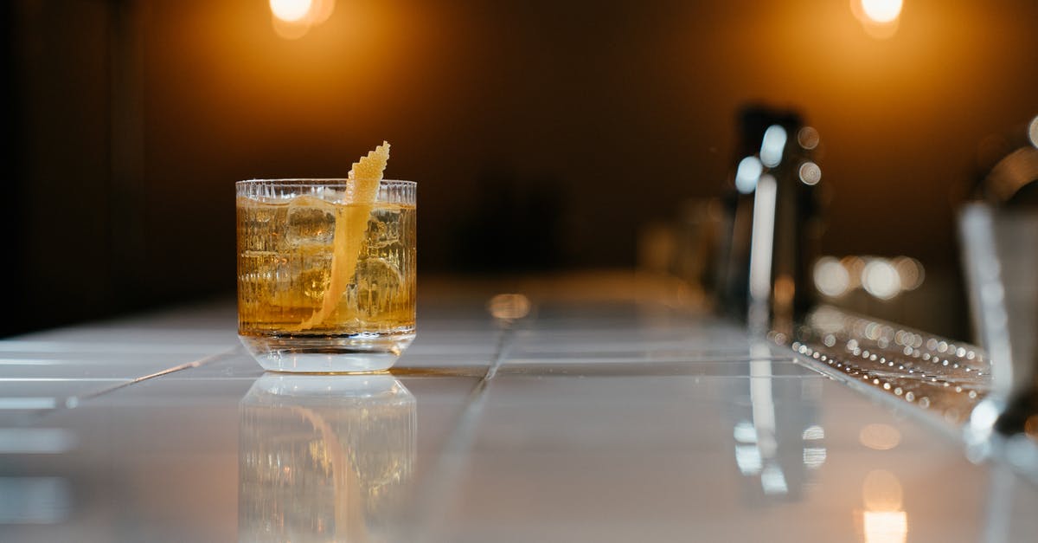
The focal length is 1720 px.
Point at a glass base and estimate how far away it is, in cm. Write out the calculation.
Pixel: (327, 352)
Edge pixels: (250, 352), (412, 340)
Size in the image = √((412 − 250)² + (352 − 340)²) = 162 px
Physical size ≈ 7.9 cm
Depth = focal length × physical size ÷ size in the image = 1720 × 7.9 ÷ 162 = 83.9 cm
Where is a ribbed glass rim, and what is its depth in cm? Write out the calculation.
Pixel: (322, 190)
Edge pixels: (234, 186), (415, 190)
Size in the image = √((415 − 234)² + (190 − 186)²) = 181 px
Physical size ≈ 8.8 cm
Depth = focal length × physical size ÷ size in the image = 1720 × 8.8 ÷ 181 = 83.6 cm
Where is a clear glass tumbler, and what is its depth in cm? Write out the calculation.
Pixel: (325, 274)
Edge pixels: (308, 179), (343, 371)
Size in the image = √((343 − 308)² + (371 − 179)²) = 195 px
Physical size ≈ 9.4 cm
Depth = focal length × physical size ÷ size in the image = 1720 × 9.4 ÷ 195 = 82.9 cm
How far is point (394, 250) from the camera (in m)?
0.85
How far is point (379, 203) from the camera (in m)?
0.83
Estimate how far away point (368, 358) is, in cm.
83.5
